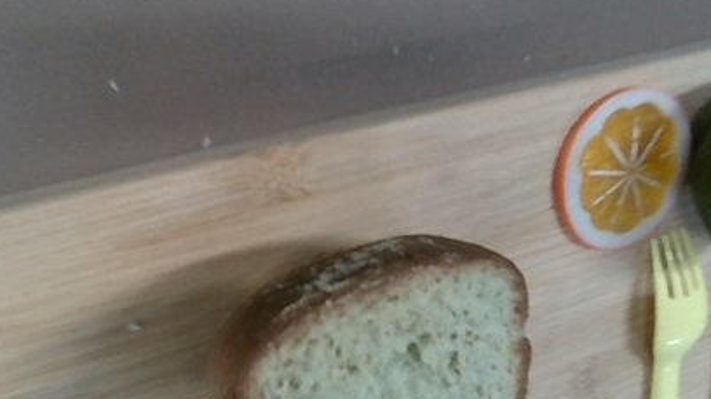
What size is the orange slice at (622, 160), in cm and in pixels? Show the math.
Physical span ~ 5.8 cm
Edges: (599, 248), (643, 87)
Apparent span = sqrt((643 - 599)**2 + (248 - 87)**2) = 167 px
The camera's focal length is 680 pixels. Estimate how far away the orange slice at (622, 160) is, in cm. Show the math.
Distance = focal length * physical span / apparent span = 680 * 5.8 / 167 = 23.6 cm
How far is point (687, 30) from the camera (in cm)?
25.0
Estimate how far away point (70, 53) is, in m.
0.18
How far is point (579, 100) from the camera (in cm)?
22.5
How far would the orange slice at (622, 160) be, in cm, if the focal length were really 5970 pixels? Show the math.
Distance = focal length * physical span / apparent span = 5970 * 5.8 / 167 = 207.3 cm
